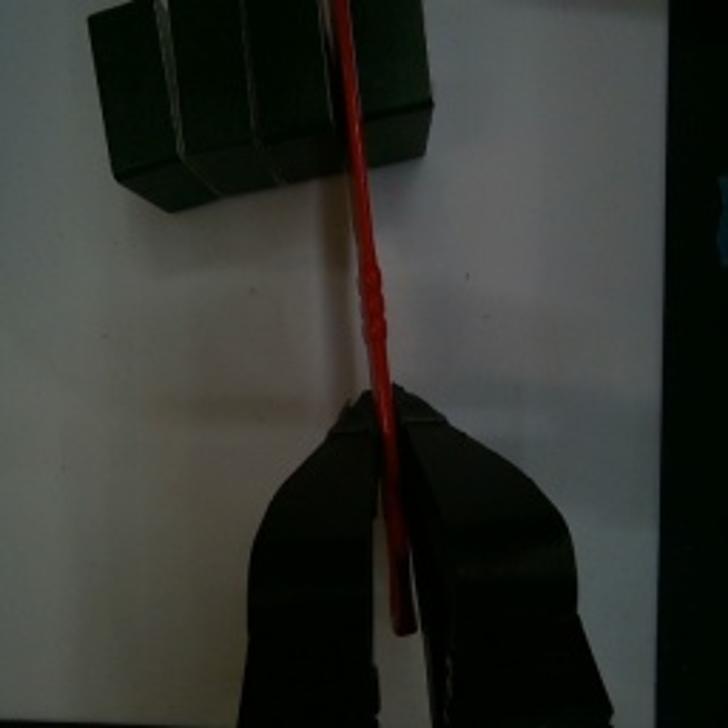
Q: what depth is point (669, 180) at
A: 6.1in.
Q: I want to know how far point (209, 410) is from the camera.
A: 6.5in.
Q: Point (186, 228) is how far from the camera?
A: 6.4in.
